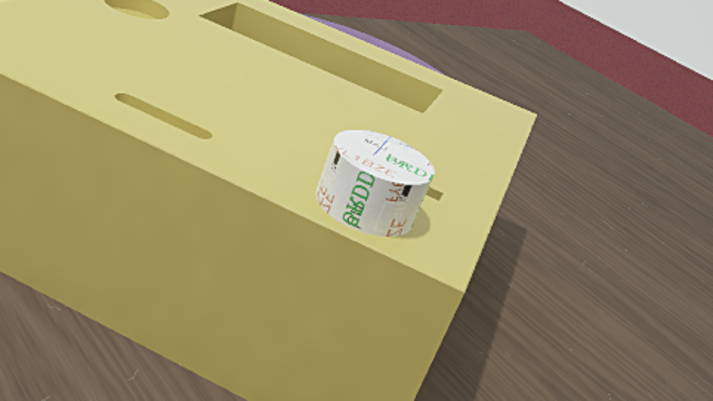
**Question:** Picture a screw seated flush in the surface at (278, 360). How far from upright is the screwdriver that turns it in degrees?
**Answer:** 90

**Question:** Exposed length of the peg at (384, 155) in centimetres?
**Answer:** 1.9

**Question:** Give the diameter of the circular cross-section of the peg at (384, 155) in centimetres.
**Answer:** 3.3

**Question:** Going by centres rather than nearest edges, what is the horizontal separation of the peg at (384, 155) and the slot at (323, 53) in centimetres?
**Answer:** 14.1

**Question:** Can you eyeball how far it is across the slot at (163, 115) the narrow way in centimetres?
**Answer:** 0.8

